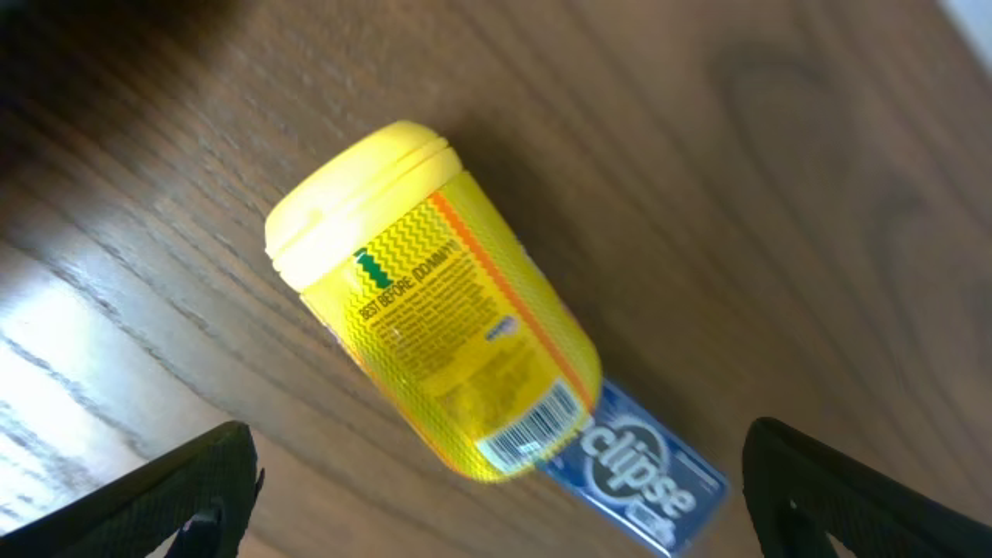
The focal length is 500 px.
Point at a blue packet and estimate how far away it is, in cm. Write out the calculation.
Position in the image: (628, 467)
Opposite edges: (607, 515), (671, 433)
Apparent span = √((671 − 607)² + (515 − 433)²) = 104 px
True span ≈ 3.6 cm
Depth = focal length × true span ÷ apparent span = 500 × 3.6 ÷ 104 = 17.3 cm
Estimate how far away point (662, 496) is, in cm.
17.7
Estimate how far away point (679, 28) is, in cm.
18.4
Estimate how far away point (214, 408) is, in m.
0.163
